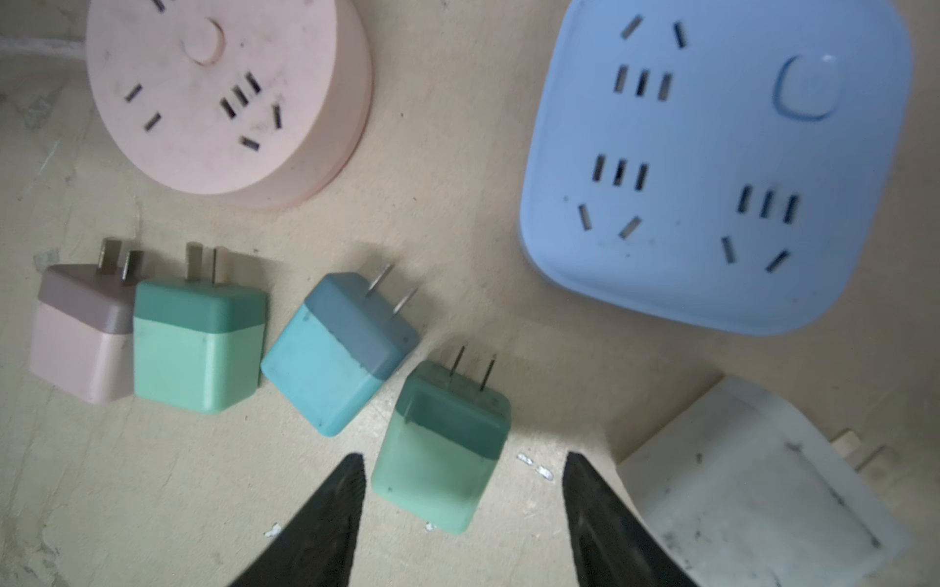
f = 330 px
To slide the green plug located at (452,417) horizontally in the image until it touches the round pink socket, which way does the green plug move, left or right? left
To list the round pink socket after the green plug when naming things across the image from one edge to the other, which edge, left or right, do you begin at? right
